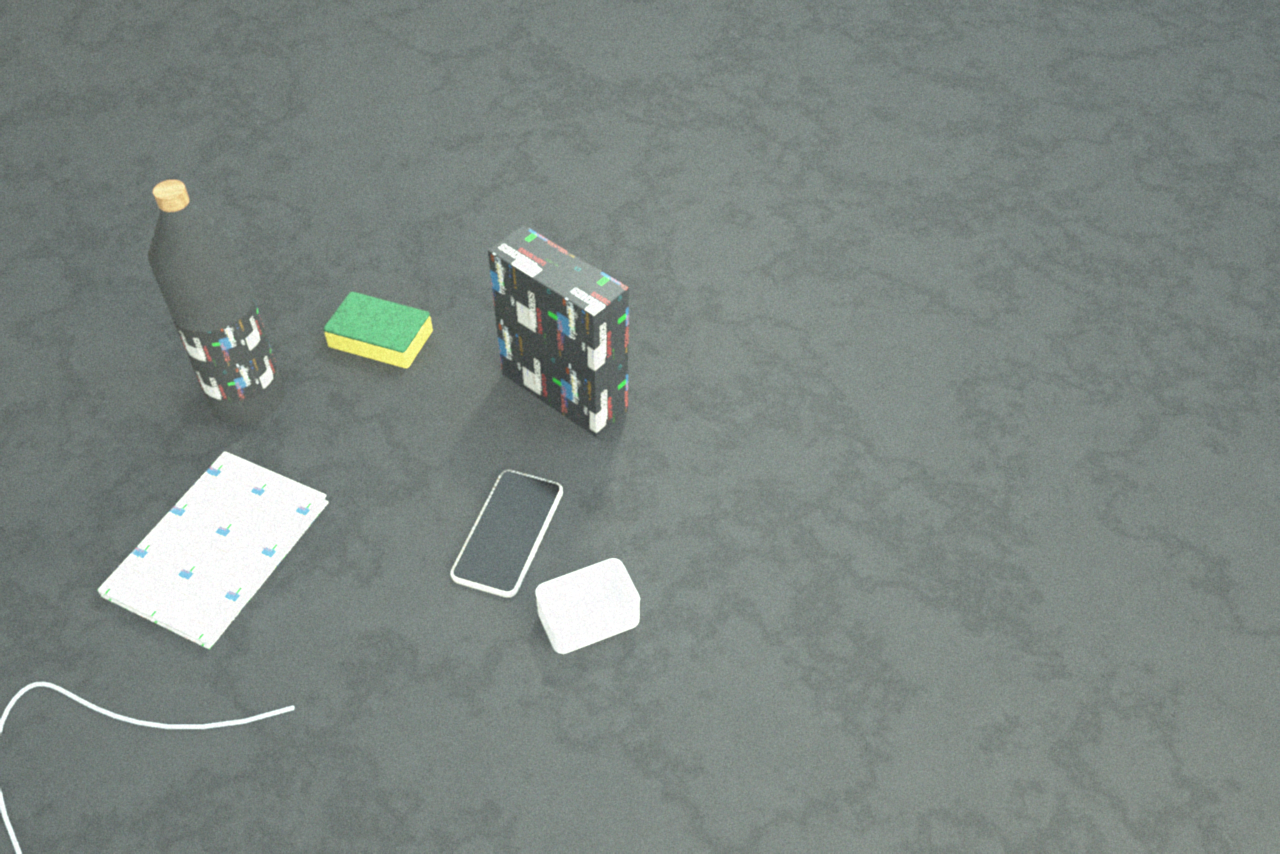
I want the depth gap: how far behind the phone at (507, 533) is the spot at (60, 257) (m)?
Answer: 0.29 m
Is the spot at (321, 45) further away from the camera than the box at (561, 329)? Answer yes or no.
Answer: yes
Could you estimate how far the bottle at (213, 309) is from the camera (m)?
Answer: 1.21 m
